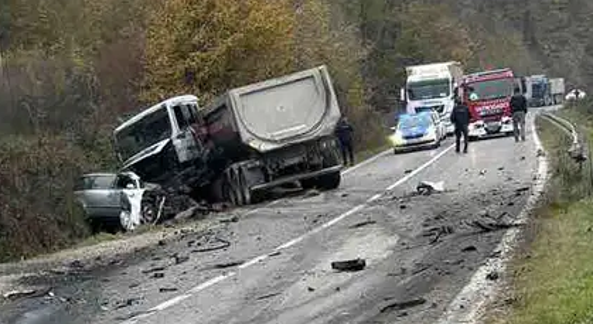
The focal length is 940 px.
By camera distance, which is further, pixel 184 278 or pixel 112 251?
pixel 112 251

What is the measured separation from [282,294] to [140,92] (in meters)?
25.7

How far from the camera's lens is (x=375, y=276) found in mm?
10834

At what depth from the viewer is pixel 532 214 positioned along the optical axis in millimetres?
14492

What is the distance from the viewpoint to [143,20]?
1490 inches

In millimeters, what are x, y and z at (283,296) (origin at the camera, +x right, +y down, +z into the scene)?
(-138, 1453, 10175)

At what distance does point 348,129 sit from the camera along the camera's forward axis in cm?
2976

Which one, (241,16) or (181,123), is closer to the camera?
(181,123)

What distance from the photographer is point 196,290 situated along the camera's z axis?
11018 millimetres

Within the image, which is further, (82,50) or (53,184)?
(82,50)

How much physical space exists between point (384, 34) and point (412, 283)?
57.2 meters

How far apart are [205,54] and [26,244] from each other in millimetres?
16265

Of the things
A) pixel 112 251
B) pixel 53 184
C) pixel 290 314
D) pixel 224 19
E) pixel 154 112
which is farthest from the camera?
pixel 224 19

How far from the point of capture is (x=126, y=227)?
70.5 feet

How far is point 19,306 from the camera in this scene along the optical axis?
36.7ft

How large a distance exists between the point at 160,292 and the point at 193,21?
24788 mm

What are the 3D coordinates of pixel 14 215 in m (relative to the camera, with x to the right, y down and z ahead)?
(-6.13, 1.15, 19.88)

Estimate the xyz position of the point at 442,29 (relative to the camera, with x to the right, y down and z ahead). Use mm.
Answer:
(10266, -9495, 71095)

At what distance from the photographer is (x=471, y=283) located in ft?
31.7

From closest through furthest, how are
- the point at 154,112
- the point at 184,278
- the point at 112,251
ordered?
1. the point at 184,278
2. the point at 112,251
3. the point at 154,112

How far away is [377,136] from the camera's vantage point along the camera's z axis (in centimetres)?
4810

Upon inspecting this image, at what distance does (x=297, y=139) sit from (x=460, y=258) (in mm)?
11237

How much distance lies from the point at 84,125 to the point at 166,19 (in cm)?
620
